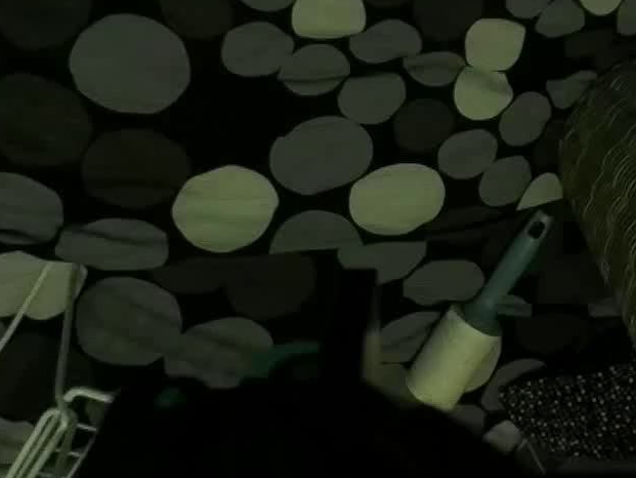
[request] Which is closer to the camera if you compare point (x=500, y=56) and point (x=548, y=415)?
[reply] Point (x=500, y=56)
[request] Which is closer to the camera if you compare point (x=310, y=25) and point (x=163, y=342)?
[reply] Point (x=310, y=25)
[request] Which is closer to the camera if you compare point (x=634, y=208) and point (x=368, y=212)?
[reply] Point (x=634, y=208)
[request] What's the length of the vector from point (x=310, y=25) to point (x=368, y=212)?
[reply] 18.9 centimetres
